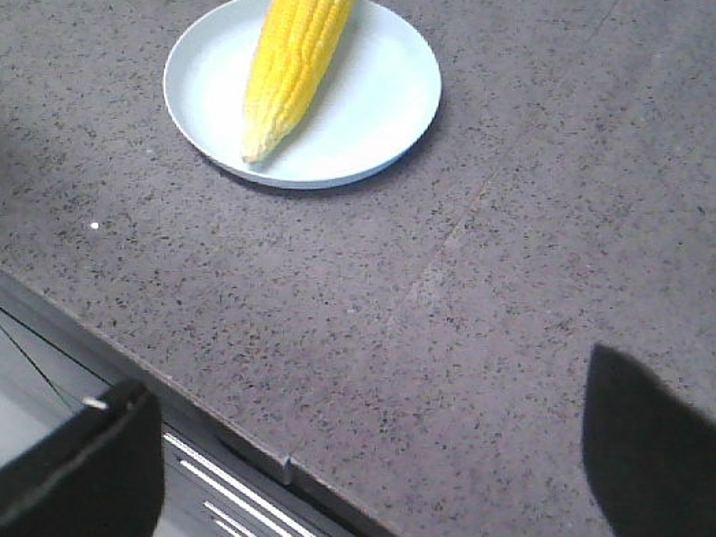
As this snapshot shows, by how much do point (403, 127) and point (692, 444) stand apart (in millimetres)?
370

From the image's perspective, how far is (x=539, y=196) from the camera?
0.425 meters

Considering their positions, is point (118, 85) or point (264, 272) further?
point (118, 85)

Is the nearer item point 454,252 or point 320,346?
point 320,346

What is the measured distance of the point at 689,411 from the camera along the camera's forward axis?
0.312ft

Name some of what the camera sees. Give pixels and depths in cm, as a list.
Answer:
- corn [302,37]: 42.2 cm

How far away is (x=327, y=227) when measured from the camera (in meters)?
0.404

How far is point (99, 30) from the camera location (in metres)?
0.487

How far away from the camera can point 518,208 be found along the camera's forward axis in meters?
0.419

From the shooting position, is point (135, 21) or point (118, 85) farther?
point (135, 21)

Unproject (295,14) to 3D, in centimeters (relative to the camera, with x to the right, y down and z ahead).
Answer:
(-4.0, -16.3, 42.6)

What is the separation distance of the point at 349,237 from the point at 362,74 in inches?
5.49

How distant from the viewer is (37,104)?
44.6 cm

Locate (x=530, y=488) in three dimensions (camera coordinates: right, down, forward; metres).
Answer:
(0.083, 0.105, 0.329)

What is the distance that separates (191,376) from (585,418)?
0.863 ft

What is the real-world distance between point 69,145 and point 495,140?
0.908ft

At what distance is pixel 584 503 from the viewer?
32.6cm

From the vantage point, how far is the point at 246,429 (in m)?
0.335
